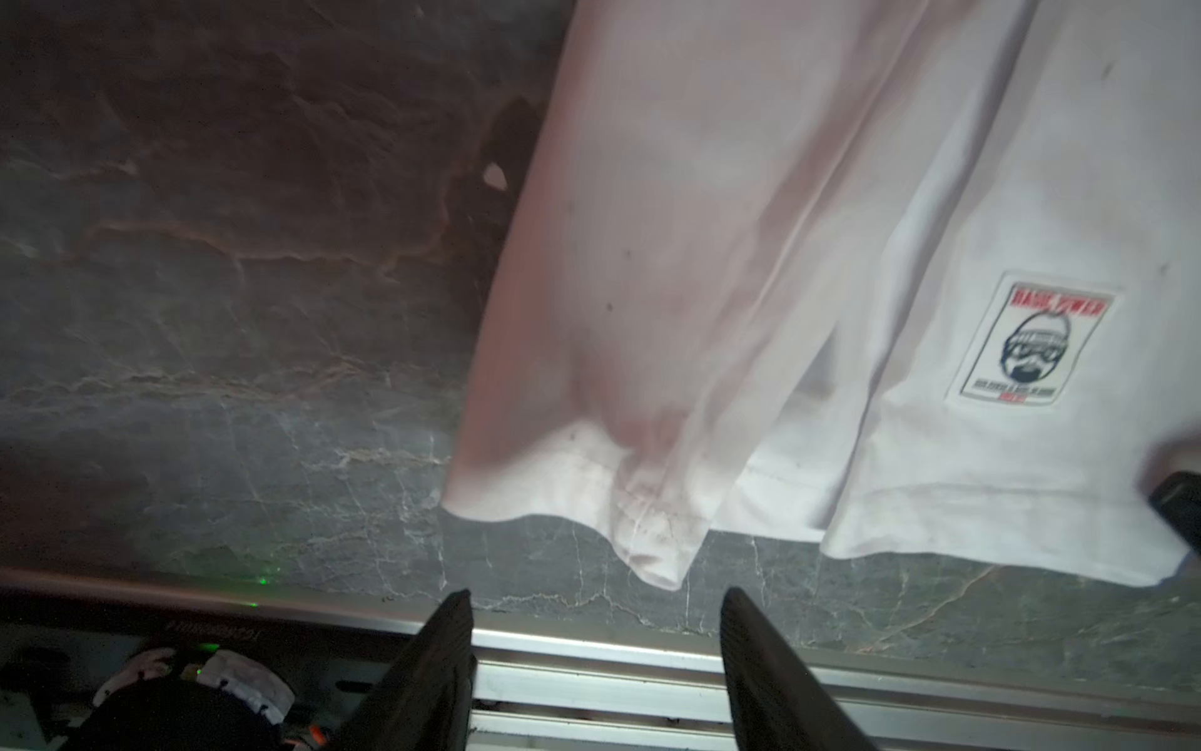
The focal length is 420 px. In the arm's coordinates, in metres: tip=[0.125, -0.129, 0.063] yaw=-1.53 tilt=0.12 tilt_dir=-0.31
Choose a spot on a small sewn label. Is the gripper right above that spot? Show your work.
Small sewn label: pixel (1044, 319)
Where the gripper would land: (586, 484)
Gap right in the picture ≈ 0.151 m
Gap up in the picture ≈ 0.048 m
Picture right, in the arm's axes = (cos(yaw), sin(yaw)) = (cos(-1.53), sin(-1.53)) = (0.041, -0.999)
Picture up, in the arm's axes = (-sin(yaw), cos(yaw)) = (0.999, 0.041)
Move = gap right × picture right + gap up × picture up = 0.151 × (0.041, -0.999) + 0.048 × (0.999, 0.041) = (0.054, -0.149) m
New position = tip + move = (0.125, -0.129) + (0.054, -0.149) = (0.179, -0.278) m
Length of the move = √(0.054² + (-0.149)²) = 0.158 m
Lined up (within 0.02 m)? 0.158 ≥ 0.02, so no
